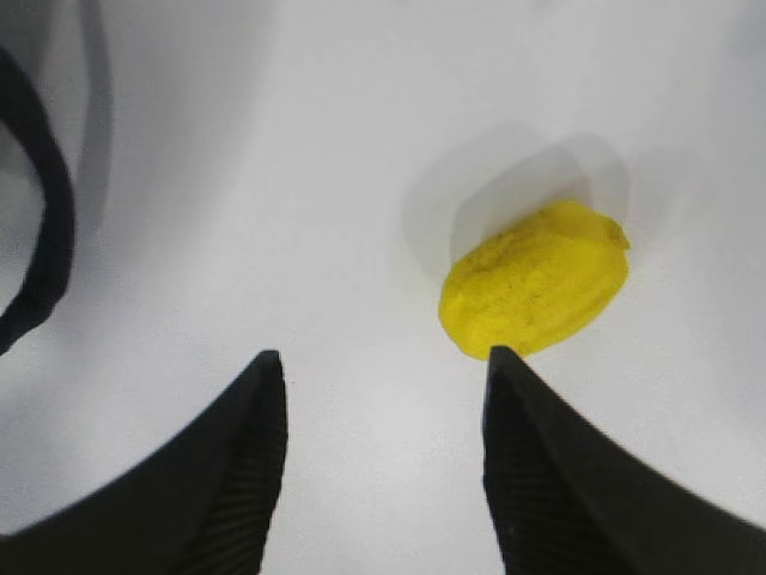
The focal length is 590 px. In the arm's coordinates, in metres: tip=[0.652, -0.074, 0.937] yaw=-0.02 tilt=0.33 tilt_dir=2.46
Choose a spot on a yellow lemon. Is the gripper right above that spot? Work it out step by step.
Yellow lemon: at (535, 296)
Where the gripper would land: (450, 263)
Error right in the image ≈ 0.033 m
Error up in the image ≈ -0.003 m
Image right, in the arm's axes = (cos(yaw), sin(yaw)) = (cos(-0.02), sin(-0.02)) = (1.000, -0.020)
Image up, in the arm's axes = (-sin(yaw), cos(yaw)) = (0.020, 1.000)
Move = error right × image right + error up × image up = 0.033 × (1.000, -0.020) + (-0.003) × (0.020, 1.000) = (0.033, -0.004) m
Goal = tip + move = (0.652, -0.074) + (0.033, -0.004) = (0.685, -0.078) m
Distance to move = √(0.033² + (-0.004)²) = 0.033 m
Lined up (within 0.02 m)? 0.033 ≥ 0.02, so no
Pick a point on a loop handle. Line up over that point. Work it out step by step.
Loop handle: at (47, 241)
Where the gripper would land: (450, 263)
Error right in the image ≈ -0.187 m
Error up in the image ≈ 0.001 m
Image right, in the arm's axes = (cos(yaw), sin(yaw)) = (cos(-0.02), sin(-0.02)) = (1.000, -0.020)
Image up, in the arm's axes = (-sin(yaw), cos(yaw)) = (0.020, 1.000)
Move = error right × image right + error up × image up = -0.187 × (1.000, -0.020) + 0.001 × (0.020, 1.000) = (-0.187, 0.005) m
Goal = tip + move = (0.652, -0.074) + (-0.187, 0.005) = (0.465, -0.069) m
Distance to move = √((-0.187)² + 0.005²) = 0.187 m
Lined up before moving (within 0.02 m)? 0.187 ≥ 0.02, so no
